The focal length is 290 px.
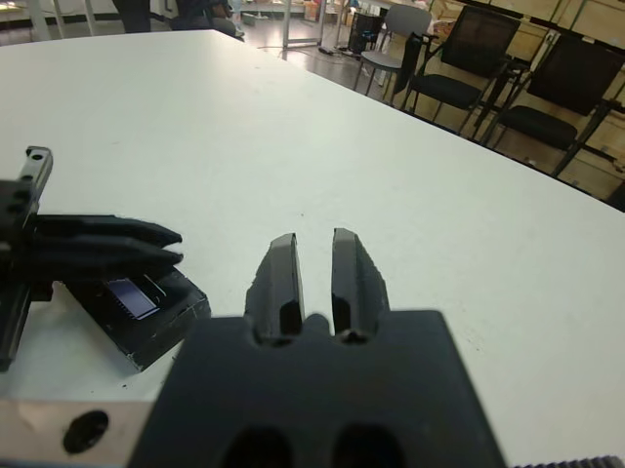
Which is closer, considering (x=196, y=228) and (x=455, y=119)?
(x=196, y=228)

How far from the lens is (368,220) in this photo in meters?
0.323

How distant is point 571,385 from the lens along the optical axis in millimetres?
222

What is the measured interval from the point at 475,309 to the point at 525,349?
4.8cm

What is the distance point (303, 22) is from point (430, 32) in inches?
96.88

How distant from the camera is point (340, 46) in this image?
3.528 meters

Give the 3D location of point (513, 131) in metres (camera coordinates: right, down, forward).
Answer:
(1.372, -0.860, 2.078)

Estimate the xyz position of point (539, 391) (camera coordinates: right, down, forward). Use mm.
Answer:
(163, 106, 215)

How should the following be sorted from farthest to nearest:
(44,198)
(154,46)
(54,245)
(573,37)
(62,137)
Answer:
(573,37) > (154,46) > (62,137) > (44,198) > (54,245)

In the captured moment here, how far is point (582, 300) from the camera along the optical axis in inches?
11.44

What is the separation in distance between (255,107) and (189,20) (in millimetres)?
2537

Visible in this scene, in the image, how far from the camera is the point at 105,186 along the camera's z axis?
0.292 m

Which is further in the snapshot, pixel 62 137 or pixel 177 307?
pixel 62 137

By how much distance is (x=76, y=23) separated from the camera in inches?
109.14

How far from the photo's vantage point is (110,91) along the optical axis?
1.455 ft

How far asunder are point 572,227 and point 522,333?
237mm

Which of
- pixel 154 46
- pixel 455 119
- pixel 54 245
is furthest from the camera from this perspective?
pixel 455 119

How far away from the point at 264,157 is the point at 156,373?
282 mm

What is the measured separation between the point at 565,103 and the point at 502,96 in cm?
40.2

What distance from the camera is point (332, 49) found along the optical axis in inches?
137.79

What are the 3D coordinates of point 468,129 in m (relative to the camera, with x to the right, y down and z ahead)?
(1.139, -0.949, 2.265)

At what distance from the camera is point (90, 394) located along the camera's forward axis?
167 millimetres

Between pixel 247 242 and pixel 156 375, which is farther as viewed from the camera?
pixel 247 242
